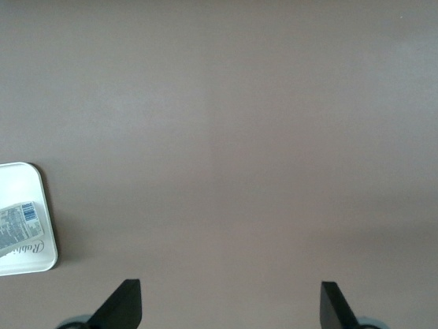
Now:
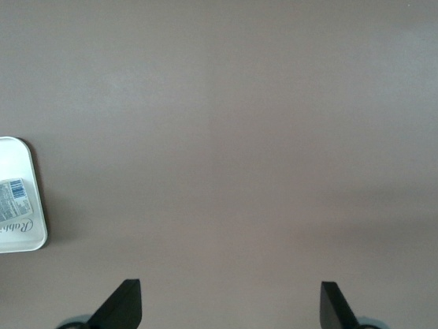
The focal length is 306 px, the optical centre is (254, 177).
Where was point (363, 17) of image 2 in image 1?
[357, 31]
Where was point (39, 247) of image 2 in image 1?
[51, 267]
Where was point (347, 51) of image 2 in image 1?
[342, 65]
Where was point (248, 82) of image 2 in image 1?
[246, 99]
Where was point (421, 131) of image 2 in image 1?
[422, 140]
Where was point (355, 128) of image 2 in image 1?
[355, 139]
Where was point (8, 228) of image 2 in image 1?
[21, 250]
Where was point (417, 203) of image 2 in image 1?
[422, 213]
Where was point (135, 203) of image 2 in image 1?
[141, 222]
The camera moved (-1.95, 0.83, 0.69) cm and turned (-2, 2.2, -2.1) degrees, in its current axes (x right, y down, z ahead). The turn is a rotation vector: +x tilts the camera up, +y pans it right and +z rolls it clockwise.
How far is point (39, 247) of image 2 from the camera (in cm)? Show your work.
Match in image 1: (51, 267)
Lens distortion: small
With the camera's turn undone = (51, 267) rotated by (2, -2.2, 2.1) degrees = (33, 250)
Disparity in x = 33 - 39 = -6 px, too small to triangulate
Depth: about 58.9 cm
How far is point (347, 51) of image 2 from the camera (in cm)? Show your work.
Match in image 1: (342, 65)
Lens distortion: small
With the camera's turn undone = (342, 65) rotated by (2, -2.2, 2.1) degrees = (335, 57)
Disparity in x = 335 - 347 = -12 px
Pixels from centre = 335 - 254 = 81 px
Depth = (focal length * move right - pixels from centre * move ahead) / disparity = (306 * (-1.95) - 81 * 0.69) / (-12) = (-596.7 - 55.89) / (-12) = -652.59 / (-12) = 54.4 cm
